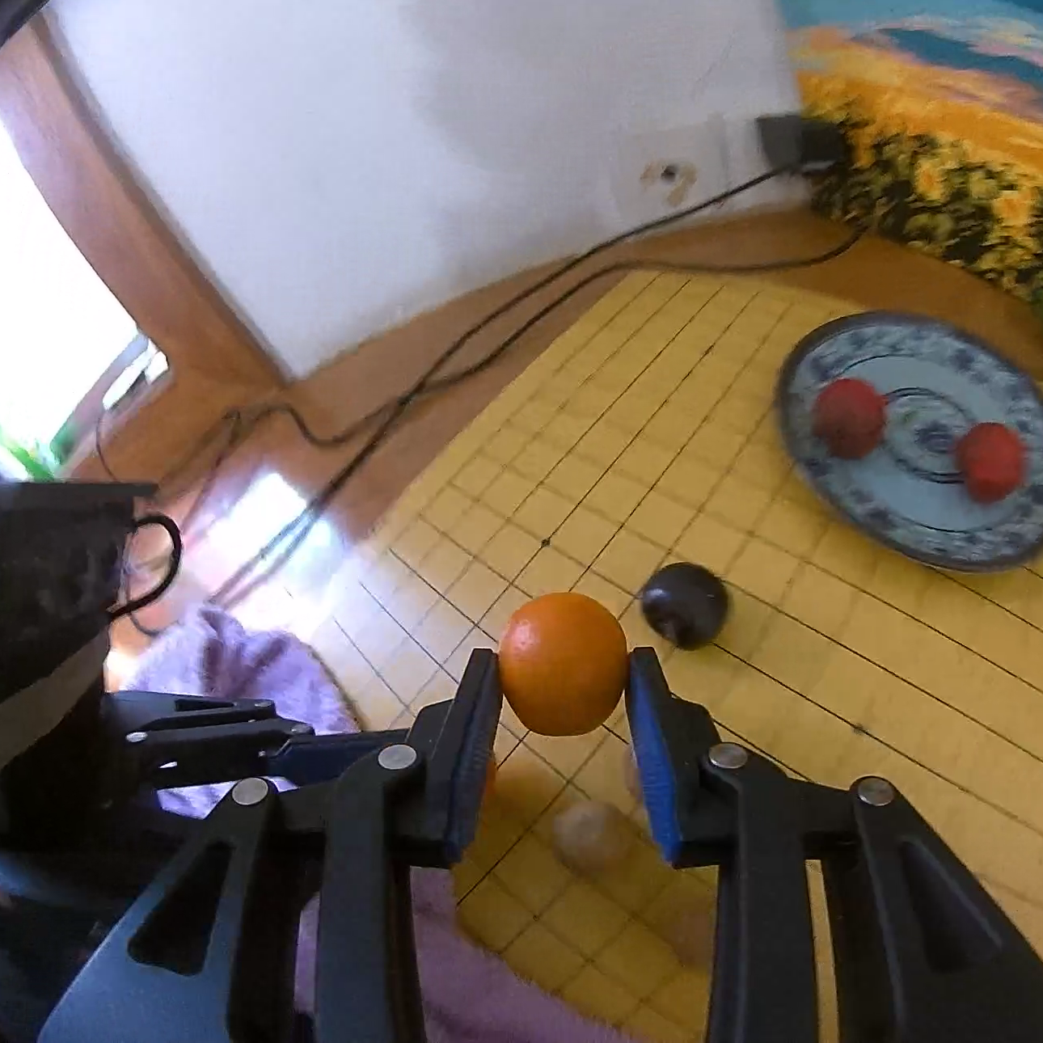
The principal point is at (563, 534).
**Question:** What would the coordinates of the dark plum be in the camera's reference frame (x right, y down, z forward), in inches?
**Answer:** (1.4, 0.9, 5.8)

